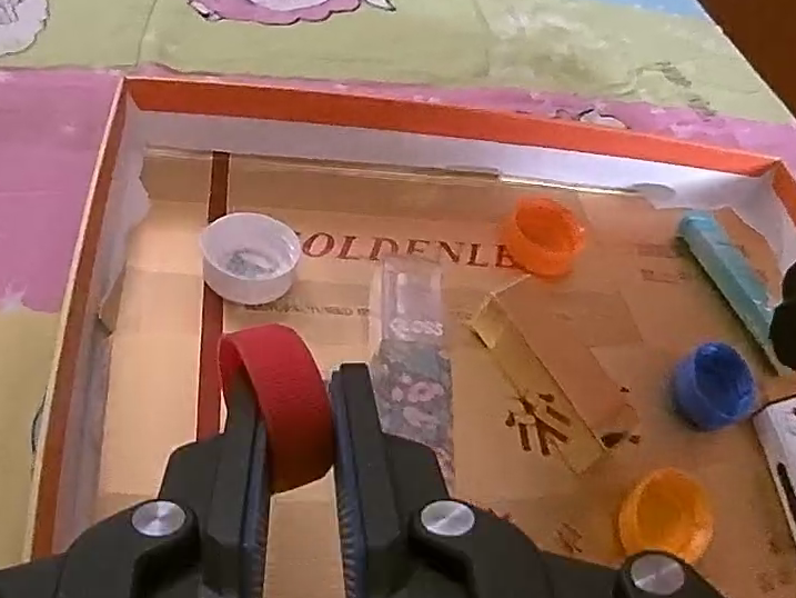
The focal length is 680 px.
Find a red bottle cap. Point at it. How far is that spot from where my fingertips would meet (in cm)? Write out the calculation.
Where the fingertips would meet: at (305, 387), depth: about 13.1 cm
Red bottle cap: at (275, 411), depth: about 10.3 cm
Ahead = object depth - fingertip depth = 10.3 - 13.1 = -2.8 cm
Right of the fingertips: about -0.5 cm
Down from the fingertips: about -0.3 cm
Total distance = sqrt(ahead^2 + right^2 + down^2) = sqrt((-2.8)^2 + (-0.5)^2 + (-0.3)^2) = 2.9 cm
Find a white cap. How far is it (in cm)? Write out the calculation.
Pixel: (251, 255)
Opposite edges: (201, 260), (301, 260)
Size in pixels = 301 - 201 = 100 px
True size: about 3.0 cm
Depth = focal length * true size / size in pixels = 680 * 3.0 / 100 = 20.4 cm
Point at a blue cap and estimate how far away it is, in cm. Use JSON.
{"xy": [712, 381], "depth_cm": 19.9}
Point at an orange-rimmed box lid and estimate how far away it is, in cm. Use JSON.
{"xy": [420, 115], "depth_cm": 24.8}
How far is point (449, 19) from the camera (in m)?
0.363
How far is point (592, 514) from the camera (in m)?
0.173
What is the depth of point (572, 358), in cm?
18.6
